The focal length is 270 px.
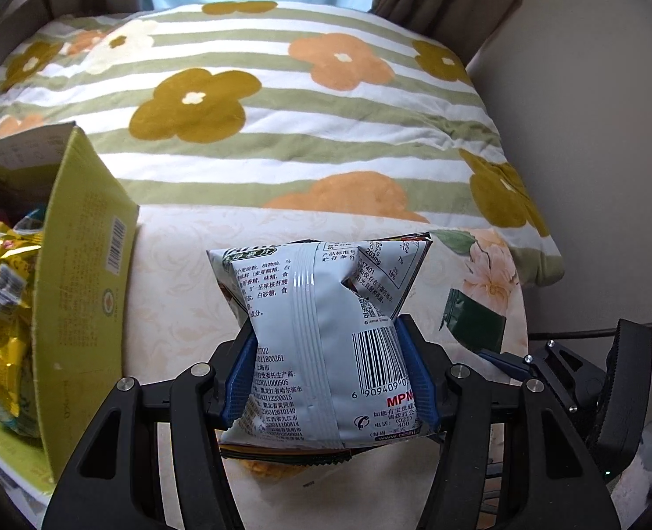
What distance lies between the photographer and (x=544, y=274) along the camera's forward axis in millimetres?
443

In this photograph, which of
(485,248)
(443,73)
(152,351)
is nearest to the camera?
(152,351)

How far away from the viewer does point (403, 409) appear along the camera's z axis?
85 millimetres

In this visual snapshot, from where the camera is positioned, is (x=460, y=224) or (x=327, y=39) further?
(x=327, y=39)

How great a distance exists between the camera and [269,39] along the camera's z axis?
0.542 m

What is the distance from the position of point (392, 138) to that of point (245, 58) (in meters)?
0.432

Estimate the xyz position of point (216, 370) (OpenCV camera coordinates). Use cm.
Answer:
(-3.6, 3.5, 7.9)

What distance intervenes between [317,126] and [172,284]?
0.442m

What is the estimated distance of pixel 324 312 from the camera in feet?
0.305

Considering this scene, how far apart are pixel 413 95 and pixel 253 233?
617 millimetres

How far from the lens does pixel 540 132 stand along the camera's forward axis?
21.70 inches

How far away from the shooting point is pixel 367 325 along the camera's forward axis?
9.3cm

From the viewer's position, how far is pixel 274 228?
0.804 ft

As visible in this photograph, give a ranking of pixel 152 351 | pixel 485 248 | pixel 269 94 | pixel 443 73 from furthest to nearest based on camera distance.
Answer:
pixel 443 73, pixel 269 94, pixel 485 248, pixel 152 351

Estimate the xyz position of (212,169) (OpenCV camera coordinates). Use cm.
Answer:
(-20.6, -17.1, 43.8)

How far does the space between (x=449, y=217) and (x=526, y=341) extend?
0.859 ft

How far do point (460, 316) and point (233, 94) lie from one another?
599mm

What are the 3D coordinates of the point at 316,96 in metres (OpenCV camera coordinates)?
(-0.024, -0.379, 0.526)

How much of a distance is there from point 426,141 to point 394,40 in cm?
46.8

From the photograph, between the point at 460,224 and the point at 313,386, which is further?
the point at 460,224

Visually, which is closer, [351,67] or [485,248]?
[485,248]

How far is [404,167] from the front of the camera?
0.479m

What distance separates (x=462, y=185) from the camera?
1.543 feet
